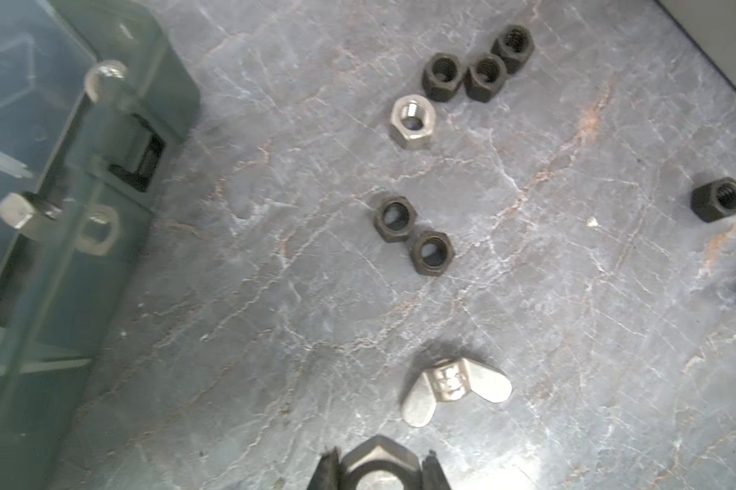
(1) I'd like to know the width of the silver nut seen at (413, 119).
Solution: 2.5 cm
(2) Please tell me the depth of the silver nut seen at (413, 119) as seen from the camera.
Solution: 18.8 cm
